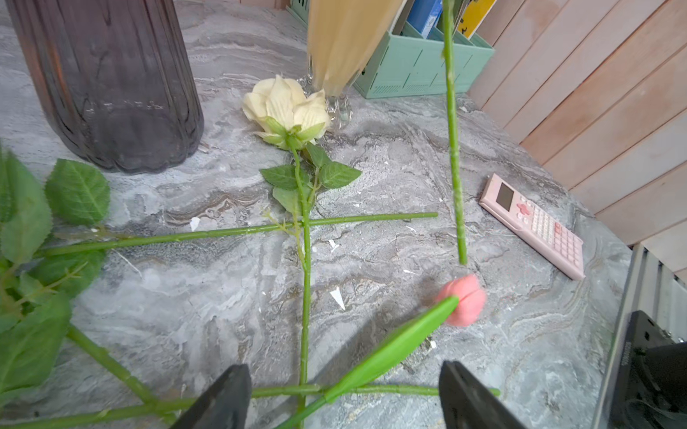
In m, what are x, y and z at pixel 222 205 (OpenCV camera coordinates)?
(-0.106, -0.007, 0.229)

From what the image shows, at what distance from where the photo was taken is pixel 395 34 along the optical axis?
0.422m

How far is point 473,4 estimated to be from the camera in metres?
0.520

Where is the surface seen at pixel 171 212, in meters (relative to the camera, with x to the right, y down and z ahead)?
(-0.137, -0.001, 0.210)

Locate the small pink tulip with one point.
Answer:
(464, 300)

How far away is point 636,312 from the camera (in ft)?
1.144

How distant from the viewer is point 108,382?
5.64 inches

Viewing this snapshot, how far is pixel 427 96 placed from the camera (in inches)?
20.11

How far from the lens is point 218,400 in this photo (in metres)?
0.073

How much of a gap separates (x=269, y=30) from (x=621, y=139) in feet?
2.062

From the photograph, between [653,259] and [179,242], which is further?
[653,259]

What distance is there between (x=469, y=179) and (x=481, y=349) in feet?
0.791

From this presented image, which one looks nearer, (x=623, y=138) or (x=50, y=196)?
(x=50, y=196)

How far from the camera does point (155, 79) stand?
0.587 feet

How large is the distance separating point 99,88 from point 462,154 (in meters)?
0.440

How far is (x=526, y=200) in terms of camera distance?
1.290 ft

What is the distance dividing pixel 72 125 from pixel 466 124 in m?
0.539

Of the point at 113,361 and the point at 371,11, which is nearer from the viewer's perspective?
the point at 113,361
